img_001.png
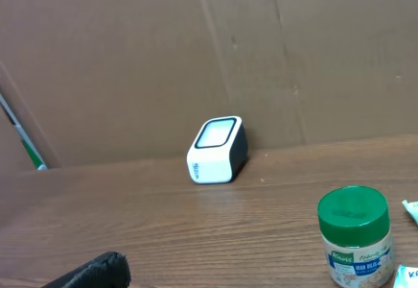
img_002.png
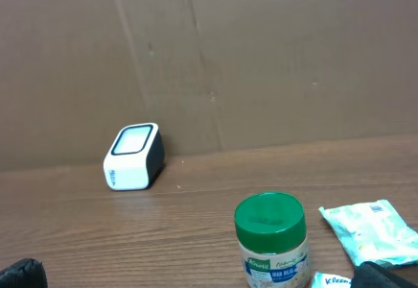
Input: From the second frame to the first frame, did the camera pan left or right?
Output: left
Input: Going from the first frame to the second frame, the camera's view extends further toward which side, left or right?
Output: right
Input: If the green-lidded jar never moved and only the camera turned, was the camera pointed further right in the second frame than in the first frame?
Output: yes
